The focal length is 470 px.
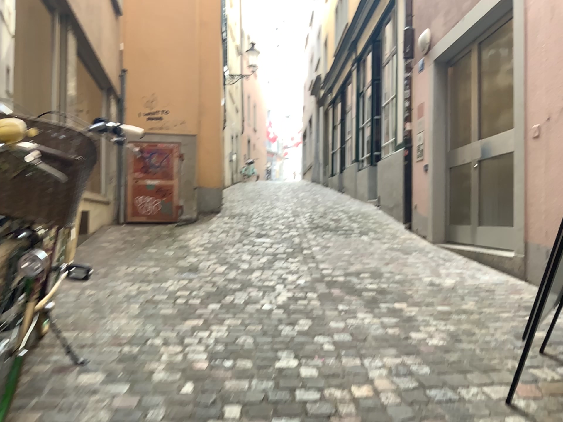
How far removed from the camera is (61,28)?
4.10 m

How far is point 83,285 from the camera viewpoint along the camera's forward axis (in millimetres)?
3400

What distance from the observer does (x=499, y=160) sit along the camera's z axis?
419cm

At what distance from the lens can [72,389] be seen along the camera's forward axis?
6.22ft

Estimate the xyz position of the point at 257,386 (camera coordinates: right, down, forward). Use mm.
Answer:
(-81, 725, 1943)

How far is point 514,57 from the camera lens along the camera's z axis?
12.8ft

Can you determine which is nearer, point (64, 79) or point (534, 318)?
point (534, 318)

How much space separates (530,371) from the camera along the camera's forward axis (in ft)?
6.82

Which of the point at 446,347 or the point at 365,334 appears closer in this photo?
the point at 446,347

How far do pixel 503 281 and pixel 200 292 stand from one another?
2354 millimetres

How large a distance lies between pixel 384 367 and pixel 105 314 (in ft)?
5.42

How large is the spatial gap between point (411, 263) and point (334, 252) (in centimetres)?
78

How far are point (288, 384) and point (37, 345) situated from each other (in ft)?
4.18

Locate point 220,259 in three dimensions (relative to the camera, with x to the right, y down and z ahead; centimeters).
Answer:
(-54, 46, 448)

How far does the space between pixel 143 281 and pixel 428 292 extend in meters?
2.13

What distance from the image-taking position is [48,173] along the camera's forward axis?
136cm

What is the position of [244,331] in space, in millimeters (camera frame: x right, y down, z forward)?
(-180, 662, 2584)

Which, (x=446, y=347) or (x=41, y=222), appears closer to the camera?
(x=41, y=222)

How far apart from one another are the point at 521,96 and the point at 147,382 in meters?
3.46

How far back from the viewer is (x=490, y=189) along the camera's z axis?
4.41 meters

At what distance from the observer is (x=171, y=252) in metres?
4.73

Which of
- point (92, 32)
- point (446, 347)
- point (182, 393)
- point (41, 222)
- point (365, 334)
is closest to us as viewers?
point (41, 222)

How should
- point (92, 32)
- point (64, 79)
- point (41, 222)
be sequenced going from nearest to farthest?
point (41, 222) → point (64, 79) → point (92, 32)
